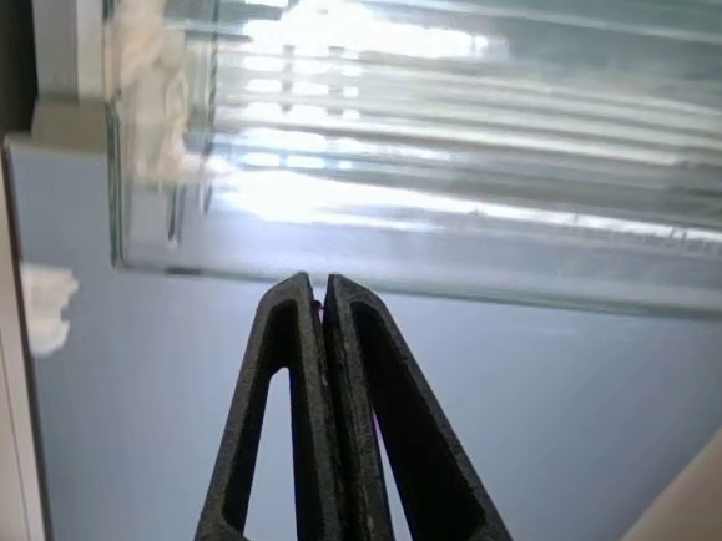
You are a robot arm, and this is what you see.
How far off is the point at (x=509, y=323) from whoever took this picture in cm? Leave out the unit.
65.7

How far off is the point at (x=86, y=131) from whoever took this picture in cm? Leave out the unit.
52.7

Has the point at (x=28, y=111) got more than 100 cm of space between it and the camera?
No

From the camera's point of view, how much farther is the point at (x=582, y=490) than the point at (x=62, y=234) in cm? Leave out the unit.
28.9

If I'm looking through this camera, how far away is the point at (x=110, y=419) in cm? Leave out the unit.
68.8

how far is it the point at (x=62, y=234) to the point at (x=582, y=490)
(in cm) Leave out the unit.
56.9

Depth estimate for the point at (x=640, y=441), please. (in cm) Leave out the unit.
78.9

